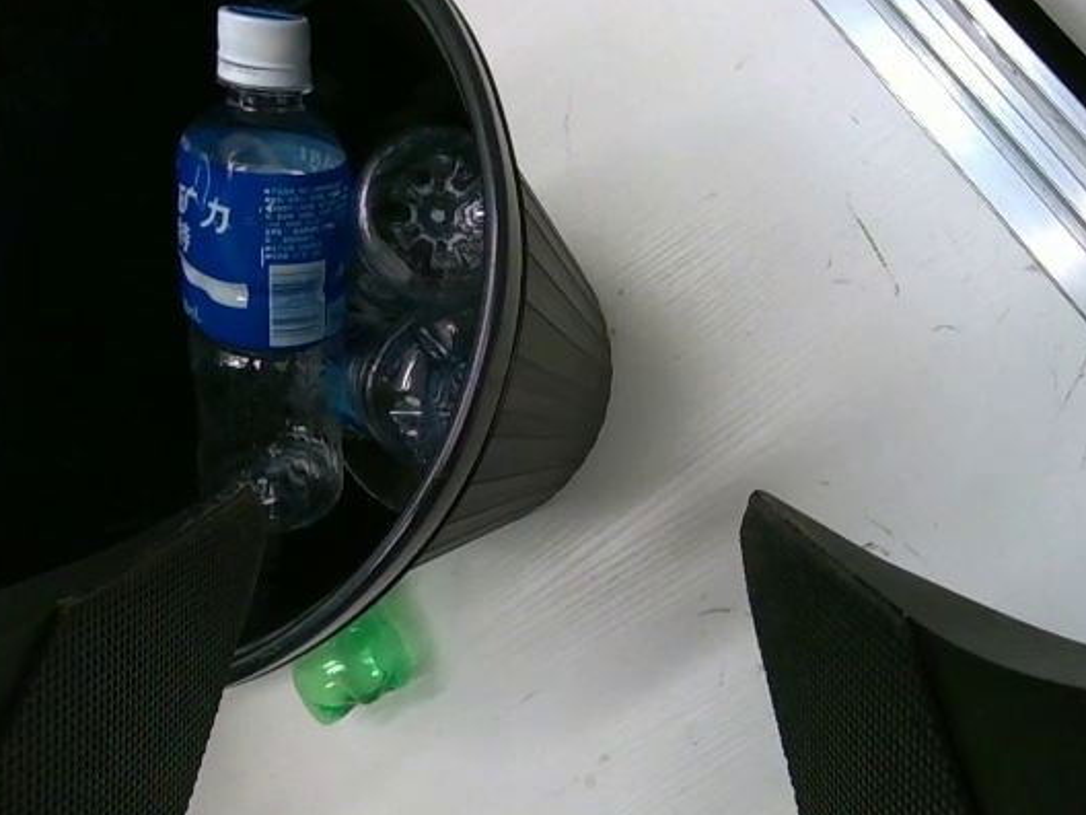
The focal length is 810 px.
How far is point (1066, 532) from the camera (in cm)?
38.5
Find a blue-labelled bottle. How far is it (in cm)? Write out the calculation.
Location: (266, 223)
Endpoints: (182, 268), (346, 268)
Size in pixels = 346 − 182 = 164 px
Actual size ≈ 5.9 cm
Distance from the camera = focal length × actual size ÷ size in pixels = 810 × 5.9 ÷ 164 = 29.1 cm
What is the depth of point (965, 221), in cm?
40.6
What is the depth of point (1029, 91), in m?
0.406
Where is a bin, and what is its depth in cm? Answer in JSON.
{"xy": [46, 62], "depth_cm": 27.7}
